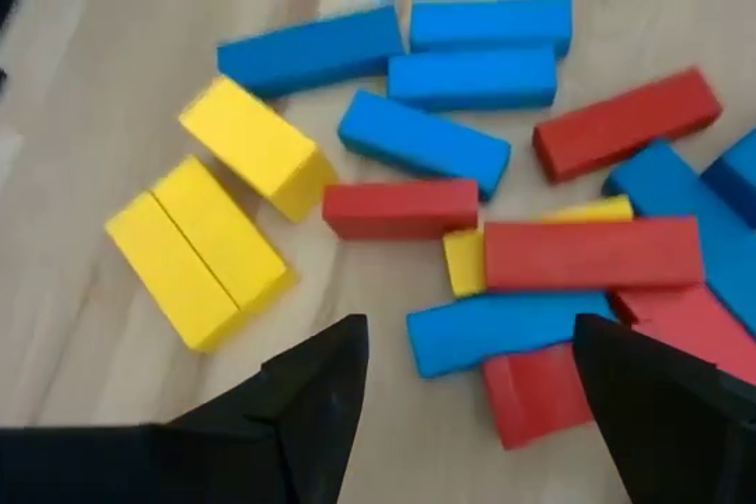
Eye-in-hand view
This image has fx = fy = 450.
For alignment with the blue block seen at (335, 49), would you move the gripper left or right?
Left
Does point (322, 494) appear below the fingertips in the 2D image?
Yes
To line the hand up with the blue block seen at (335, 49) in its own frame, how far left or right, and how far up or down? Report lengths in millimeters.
57 mm left; 72 mm up
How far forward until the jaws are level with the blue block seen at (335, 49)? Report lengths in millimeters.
Approximately 141 mm
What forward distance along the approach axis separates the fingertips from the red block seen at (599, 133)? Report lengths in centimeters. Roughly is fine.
Approximately 10 cm
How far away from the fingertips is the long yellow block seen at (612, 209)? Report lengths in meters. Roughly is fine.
Approximately 0.10 m
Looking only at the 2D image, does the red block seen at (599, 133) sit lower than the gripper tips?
No
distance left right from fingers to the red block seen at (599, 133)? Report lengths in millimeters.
60 mm right
